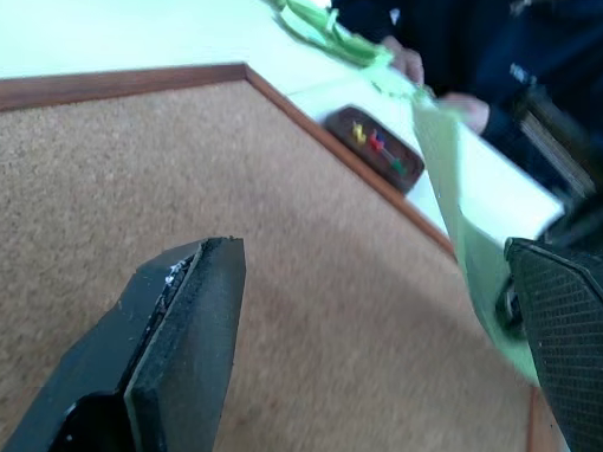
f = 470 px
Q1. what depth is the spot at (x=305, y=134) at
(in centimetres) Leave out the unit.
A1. 33.8

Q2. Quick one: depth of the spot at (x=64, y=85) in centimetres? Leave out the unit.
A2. 23.2

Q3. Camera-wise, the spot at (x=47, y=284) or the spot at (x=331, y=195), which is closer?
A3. spot at (x=47, y=284)

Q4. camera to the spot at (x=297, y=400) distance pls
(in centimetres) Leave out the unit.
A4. 17.0

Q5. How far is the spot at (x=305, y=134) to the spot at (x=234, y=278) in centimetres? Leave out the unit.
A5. 25.3

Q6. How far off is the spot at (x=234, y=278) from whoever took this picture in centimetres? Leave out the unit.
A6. 9.8

